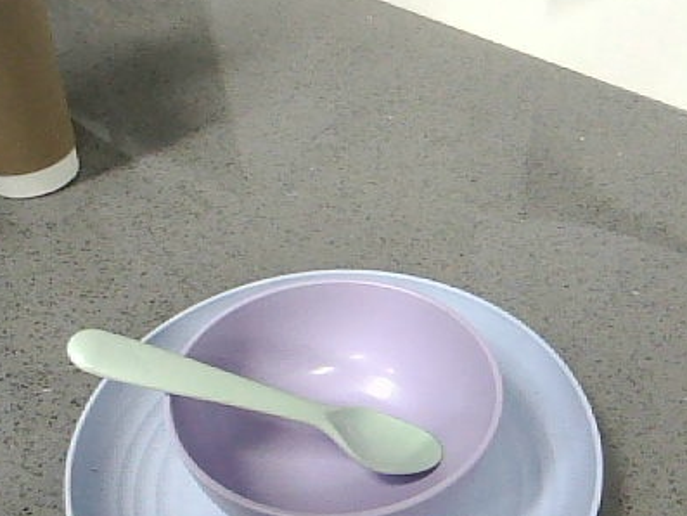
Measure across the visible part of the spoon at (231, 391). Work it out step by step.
Physical size ≈ 15.7 cm
Edge pixels: (74, 337), (439, 463)
Size in the image = √((439 − 74)² + (463 − 337)²) = 386 px
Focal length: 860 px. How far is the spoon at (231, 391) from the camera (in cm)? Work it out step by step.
Distance = focal length × physical size / size in the image = 860 × 15.7 / 386 = 35.0 cm
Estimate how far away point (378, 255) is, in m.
0.515
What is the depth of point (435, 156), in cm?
59.6
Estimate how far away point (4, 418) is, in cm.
41.9
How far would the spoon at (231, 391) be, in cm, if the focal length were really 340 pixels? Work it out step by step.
Distance = focal length × physical size / size in the image = 340 × 15.7 / 386 = 13.8 cm
